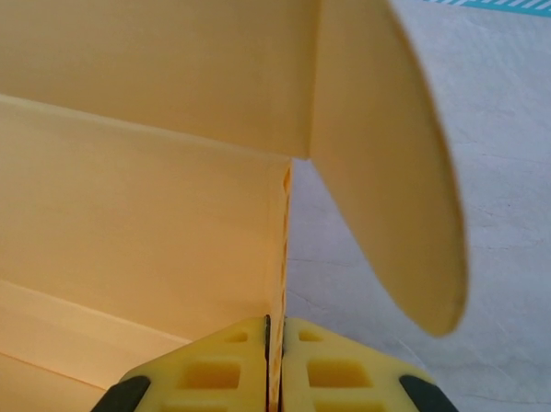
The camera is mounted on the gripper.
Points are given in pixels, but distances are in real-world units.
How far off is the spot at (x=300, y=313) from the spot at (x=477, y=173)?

0.146 meters

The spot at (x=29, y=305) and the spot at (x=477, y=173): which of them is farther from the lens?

The spot at (x=477, y=173)

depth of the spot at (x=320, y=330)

0.081 meters

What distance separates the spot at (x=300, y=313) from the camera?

0.178 meters

